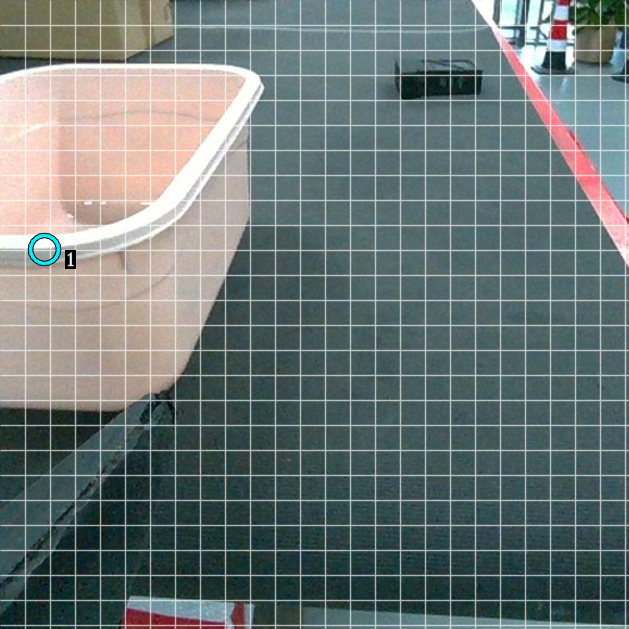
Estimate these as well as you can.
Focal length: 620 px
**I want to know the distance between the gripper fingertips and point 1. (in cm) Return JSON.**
{"result_cm": 24.7}

